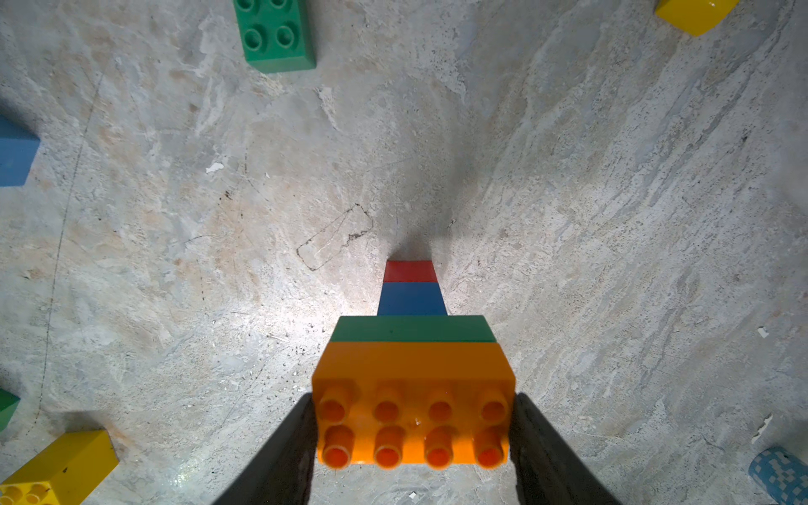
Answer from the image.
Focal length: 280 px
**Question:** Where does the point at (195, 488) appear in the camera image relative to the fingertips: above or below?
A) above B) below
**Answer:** B) below

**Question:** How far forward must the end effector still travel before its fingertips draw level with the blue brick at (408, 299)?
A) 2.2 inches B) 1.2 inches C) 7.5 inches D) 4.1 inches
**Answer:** A) 2.2 inches

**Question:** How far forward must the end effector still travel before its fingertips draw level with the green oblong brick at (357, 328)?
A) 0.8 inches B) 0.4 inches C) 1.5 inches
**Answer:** A) 0.8 inches

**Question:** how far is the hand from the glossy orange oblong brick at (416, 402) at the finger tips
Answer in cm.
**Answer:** 1.0 centimeters

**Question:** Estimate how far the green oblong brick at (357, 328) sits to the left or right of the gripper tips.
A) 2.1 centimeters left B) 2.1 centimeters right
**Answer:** A) 2.1 centimeters left

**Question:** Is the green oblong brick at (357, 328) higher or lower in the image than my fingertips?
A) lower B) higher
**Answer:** B) higher

